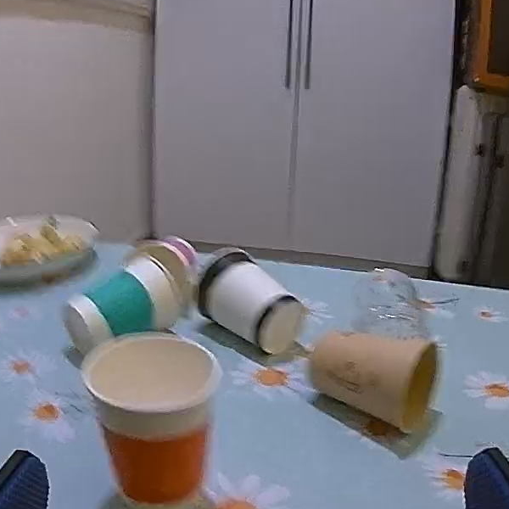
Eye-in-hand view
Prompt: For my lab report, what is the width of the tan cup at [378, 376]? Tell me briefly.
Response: About 2.2 in.

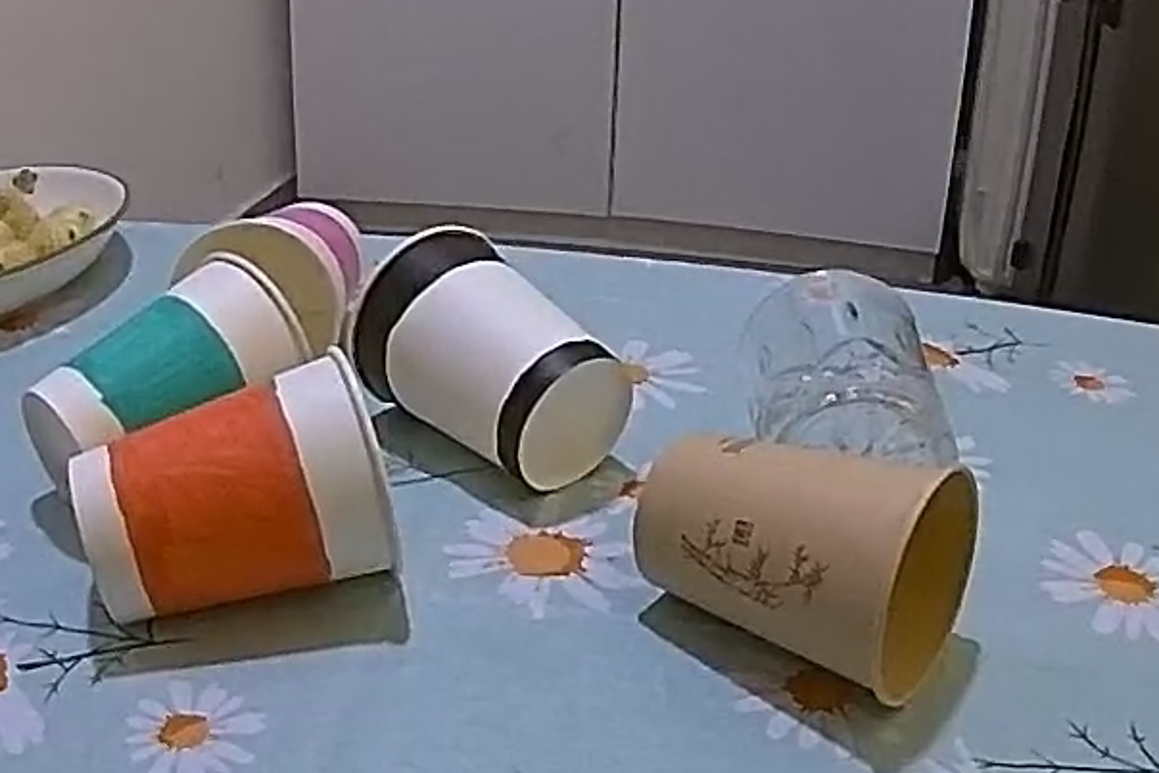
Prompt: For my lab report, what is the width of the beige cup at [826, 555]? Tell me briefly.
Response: About 2.2 in.

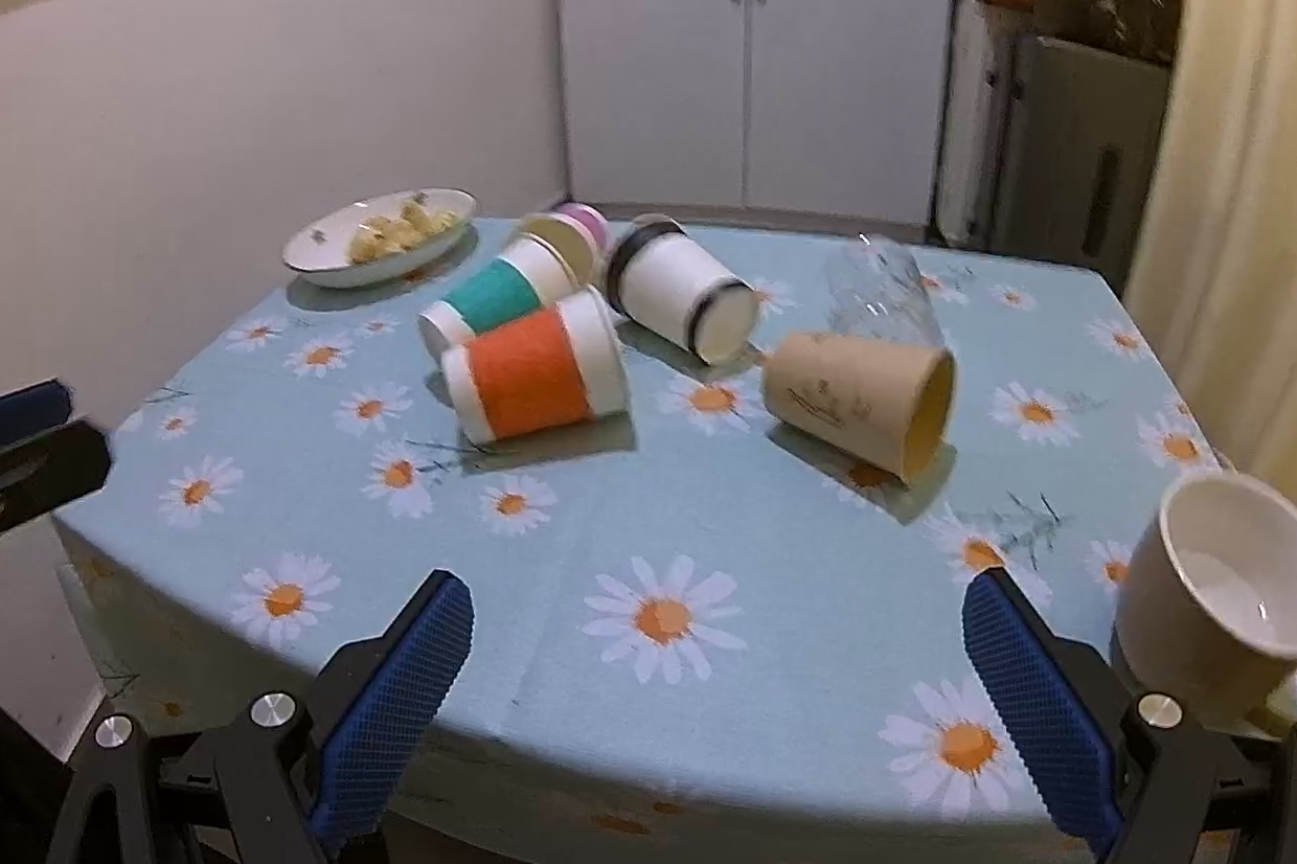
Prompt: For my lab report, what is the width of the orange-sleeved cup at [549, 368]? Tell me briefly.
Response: About 2.3 in.

